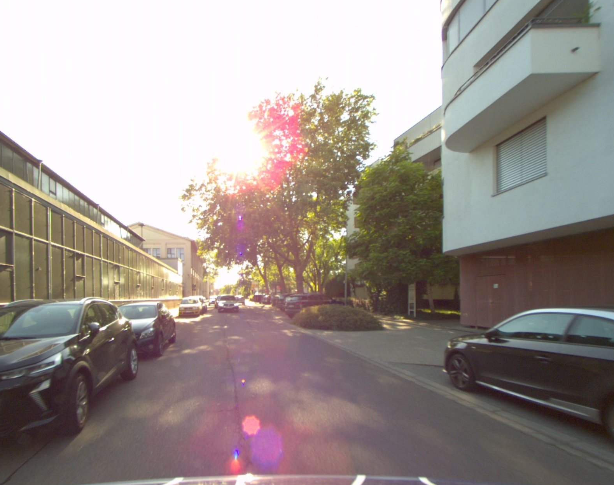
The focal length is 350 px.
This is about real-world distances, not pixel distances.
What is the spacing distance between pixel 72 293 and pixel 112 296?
15.3ft

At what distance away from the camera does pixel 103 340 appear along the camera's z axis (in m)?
4.80

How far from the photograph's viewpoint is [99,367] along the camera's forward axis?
14.0 ft

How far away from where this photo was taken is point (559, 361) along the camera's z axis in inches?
179

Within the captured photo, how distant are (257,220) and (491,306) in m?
19.1

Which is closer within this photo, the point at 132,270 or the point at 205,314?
the point at 132,270

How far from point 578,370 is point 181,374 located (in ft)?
20.5

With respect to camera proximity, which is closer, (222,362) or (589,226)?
(222,362)

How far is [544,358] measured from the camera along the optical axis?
4.60 m

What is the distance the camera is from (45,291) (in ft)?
32.1

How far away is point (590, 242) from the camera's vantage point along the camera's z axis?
36.8ft

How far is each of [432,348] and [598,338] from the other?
7.34 meters

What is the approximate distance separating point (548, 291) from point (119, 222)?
36751 mm

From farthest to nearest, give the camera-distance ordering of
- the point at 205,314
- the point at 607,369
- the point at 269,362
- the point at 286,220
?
the point at 286,220 → the point at 205,314 → the point at 269,362 → the point at 607,369

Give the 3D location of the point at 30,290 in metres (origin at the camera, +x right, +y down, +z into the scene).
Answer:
(-8.05, 1.28, 8.91)

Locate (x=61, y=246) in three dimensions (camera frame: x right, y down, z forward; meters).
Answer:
(-8.54, 0.06, 11.06)

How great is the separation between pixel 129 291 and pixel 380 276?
14334 millimetres

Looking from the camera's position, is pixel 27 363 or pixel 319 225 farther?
pixel 319 225

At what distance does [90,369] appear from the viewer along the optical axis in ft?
13.1

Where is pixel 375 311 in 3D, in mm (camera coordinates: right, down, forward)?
(4461, 4862, 25694)

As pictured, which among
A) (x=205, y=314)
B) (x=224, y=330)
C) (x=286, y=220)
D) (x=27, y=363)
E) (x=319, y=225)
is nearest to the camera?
(x=27, y=363)

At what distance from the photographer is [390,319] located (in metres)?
22.1

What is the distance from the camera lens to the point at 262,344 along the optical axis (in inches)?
451
